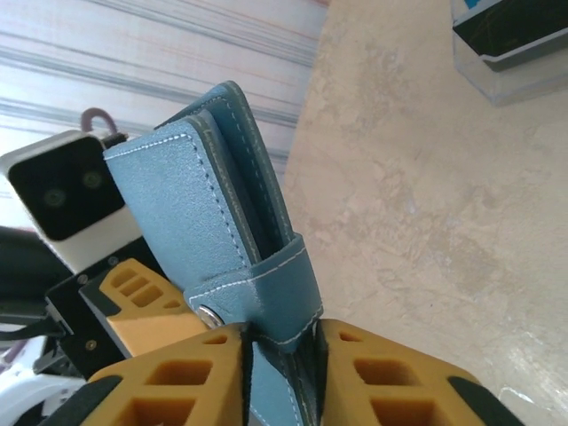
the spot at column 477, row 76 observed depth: 28.9 centimeters
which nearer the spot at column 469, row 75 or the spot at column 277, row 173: The spot at column 469, row 75
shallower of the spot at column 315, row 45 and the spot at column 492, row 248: The spot at column 492, row 248
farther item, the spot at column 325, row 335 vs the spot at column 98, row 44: The spot at column 98, row 44
